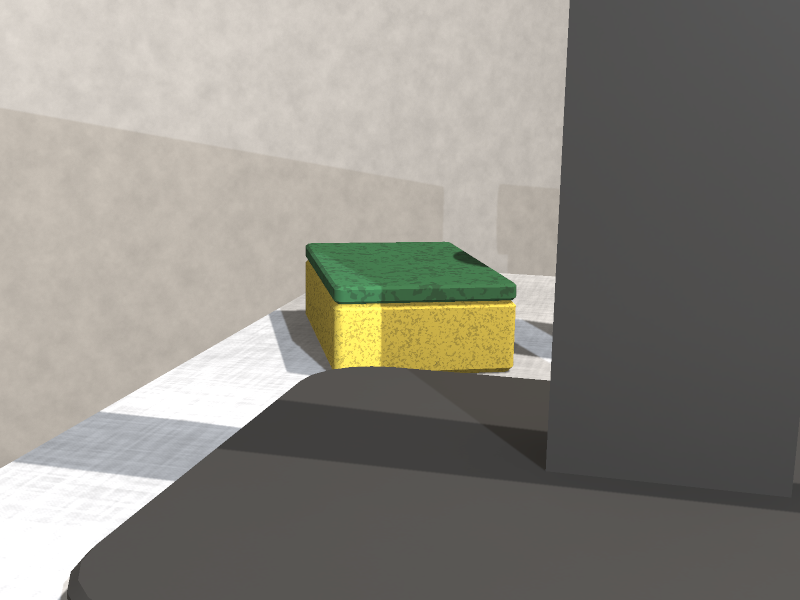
the depth at the sponge @ <409, 307> in cm? A rough figure will do. Use a full sentence.
Looking through the camera, the sponge @ <409, 307> is about 35 cm away.

Is the spot at pixel <337, 198> nearer than 200 cm to the camera or not? Answer yes or no.
no

Can you see whether the spot at pixel <797, 358> or the spot at pixel <339, 297> is farther from the camera? Use a full sentence.
Given the spot at pixel <797, 358> and the spot at pixel <339, 297>, the farther one from the lens is the spot at pixel <339, 297>.

I want to know how far the spot at pixel <378, 402> is from the camera. In cm, please. A rough figure will do. Use a full sentence.
The picture puts the spot at pixel <378, 402> at a depth of 29 cm.

How far is the spot at pixel <797, 358> to the sponge @ <409, 307> in cm? A rough figure will do. Use a full sentence.
The distance of the spot at pixel <797, 358> from the sponge @ <409, 307> is about 15 cm.

What distance is the spot at pixel <647, 68> from the camera at in cm? A rough figure will do. Use a full sentence.
The spot at pixel <647, 68> lies at roughly 22 cm from the camera.

